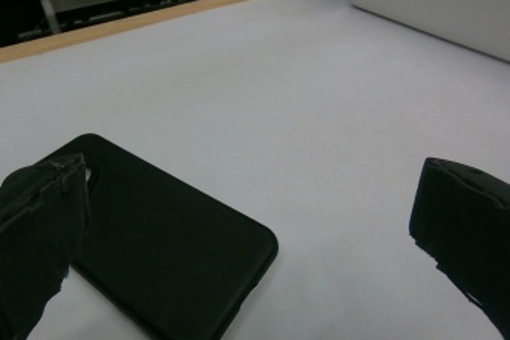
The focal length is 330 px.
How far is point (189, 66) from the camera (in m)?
0.331
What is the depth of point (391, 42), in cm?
36.7
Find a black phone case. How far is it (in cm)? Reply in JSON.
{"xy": [176, 258], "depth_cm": 16.6}
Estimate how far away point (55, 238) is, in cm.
7.4
